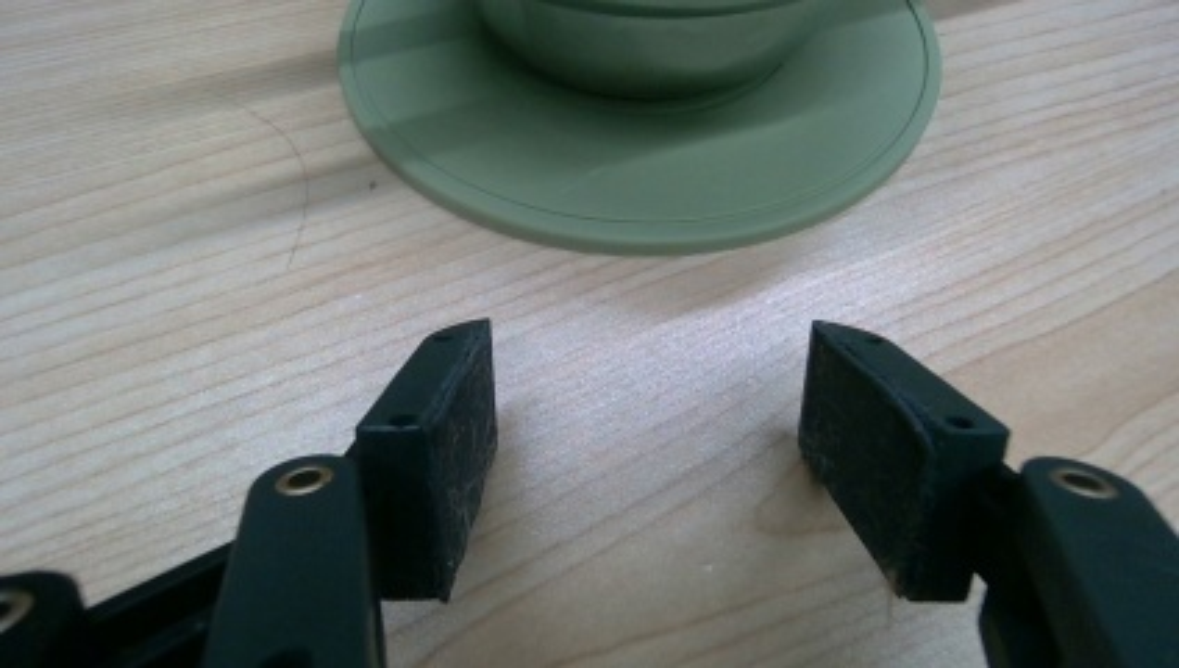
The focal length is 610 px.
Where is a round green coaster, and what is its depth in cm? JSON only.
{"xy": [588, 173], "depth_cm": 13.6}
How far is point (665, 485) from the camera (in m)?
0.105
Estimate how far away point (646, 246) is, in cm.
12.7
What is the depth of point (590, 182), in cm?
13.4
